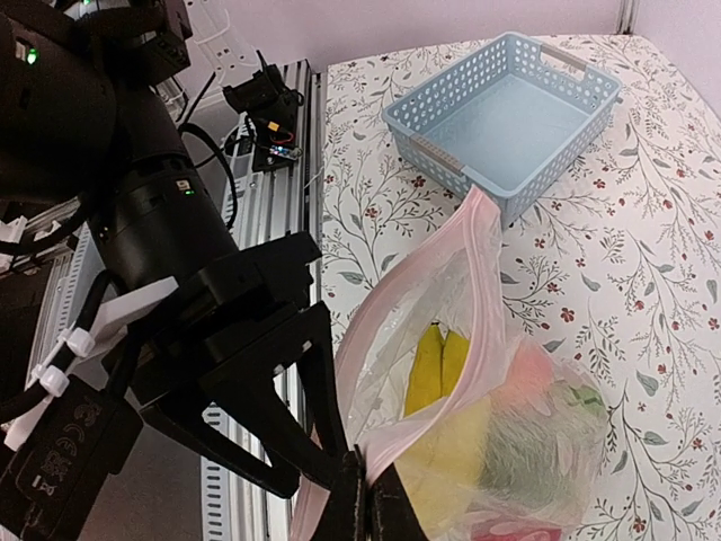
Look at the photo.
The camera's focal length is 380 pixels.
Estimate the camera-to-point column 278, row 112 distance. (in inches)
22.6
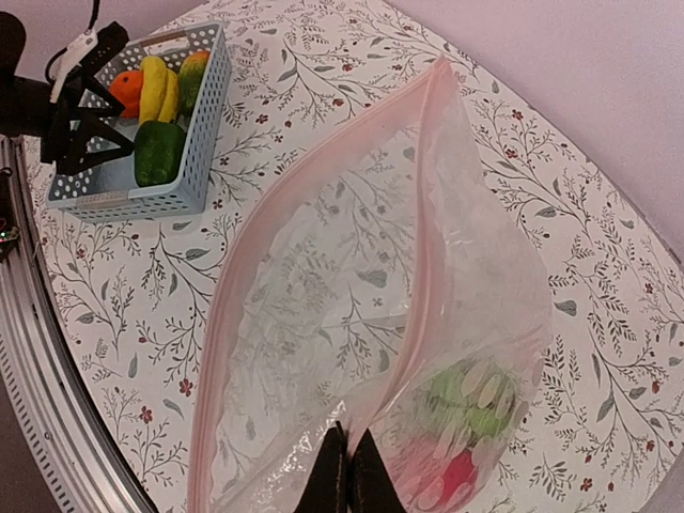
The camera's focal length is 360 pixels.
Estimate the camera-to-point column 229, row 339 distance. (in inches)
14.2
